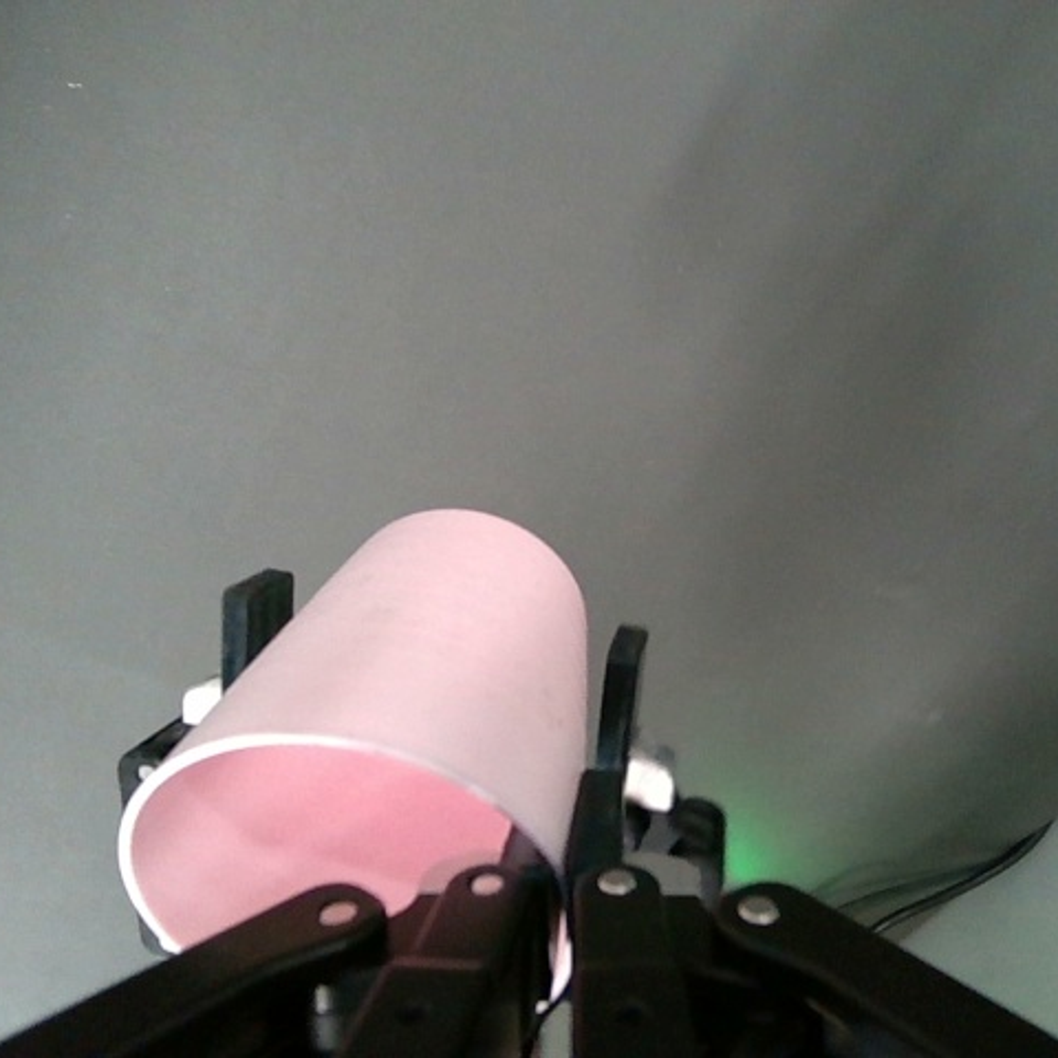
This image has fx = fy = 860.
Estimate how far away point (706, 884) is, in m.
0.219
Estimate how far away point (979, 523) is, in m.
0.621
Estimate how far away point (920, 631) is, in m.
0.671
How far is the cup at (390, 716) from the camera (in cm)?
16.0
